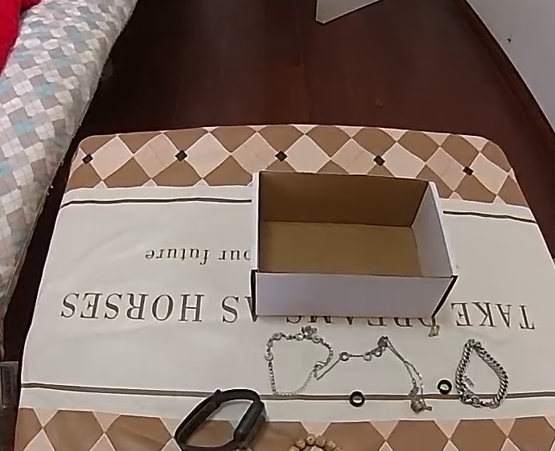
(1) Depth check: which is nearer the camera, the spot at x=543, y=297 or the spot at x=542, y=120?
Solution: spot at x=543, y=297
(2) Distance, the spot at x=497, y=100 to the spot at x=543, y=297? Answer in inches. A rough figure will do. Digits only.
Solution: 50
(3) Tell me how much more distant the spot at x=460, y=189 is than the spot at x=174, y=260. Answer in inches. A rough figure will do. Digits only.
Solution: 4
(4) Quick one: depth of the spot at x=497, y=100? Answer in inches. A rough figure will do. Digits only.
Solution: 61
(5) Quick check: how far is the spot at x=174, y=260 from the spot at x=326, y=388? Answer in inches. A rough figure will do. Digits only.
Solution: 8
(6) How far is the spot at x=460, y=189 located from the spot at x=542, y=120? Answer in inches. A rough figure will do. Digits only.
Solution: 41
